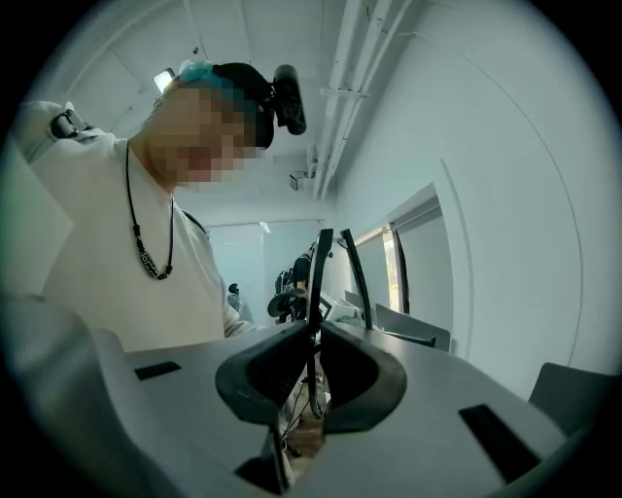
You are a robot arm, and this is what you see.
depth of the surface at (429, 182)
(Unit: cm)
approx. 67.6 centimeters
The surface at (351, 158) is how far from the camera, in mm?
approx. 1837 millimeters
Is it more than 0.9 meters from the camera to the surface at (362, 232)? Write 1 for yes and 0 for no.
1
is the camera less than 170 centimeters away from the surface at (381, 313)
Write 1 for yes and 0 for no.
1
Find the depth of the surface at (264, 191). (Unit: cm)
approx. 268.9 centimeters
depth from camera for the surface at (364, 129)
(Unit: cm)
approx. 134.5 centimeters
